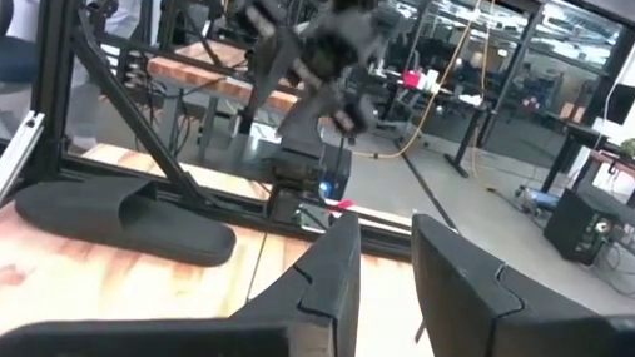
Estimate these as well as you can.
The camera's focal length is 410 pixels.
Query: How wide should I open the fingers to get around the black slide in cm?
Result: 9.2
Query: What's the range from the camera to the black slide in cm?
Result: 50.7
